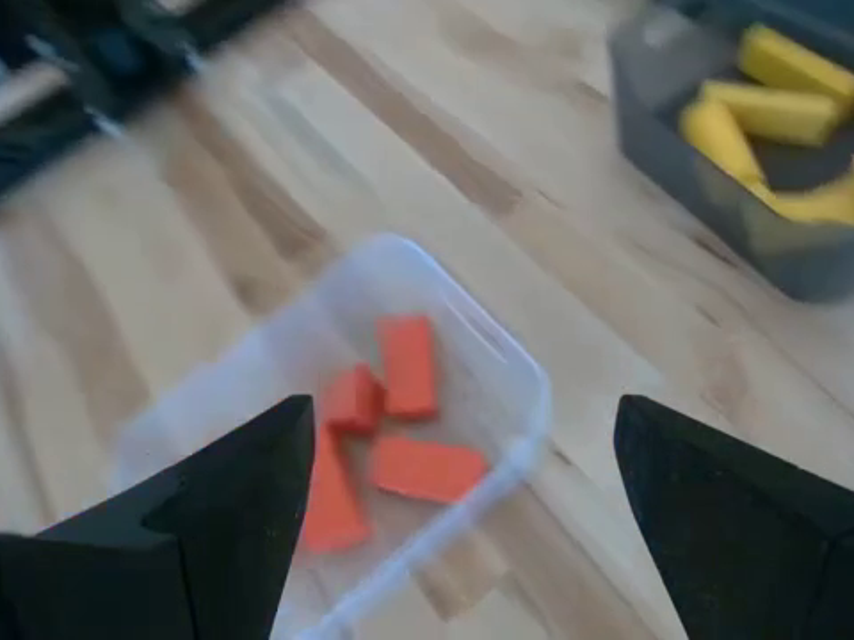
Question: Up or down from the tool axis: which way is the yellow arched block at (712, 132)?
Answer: Move up.

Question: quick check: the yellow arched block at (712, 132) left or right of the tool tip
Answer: Right, judging by the image.

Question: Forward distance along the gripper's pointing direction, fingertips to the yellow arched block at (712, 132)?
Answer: The yellow arched block at (712, 132): 273 mm.

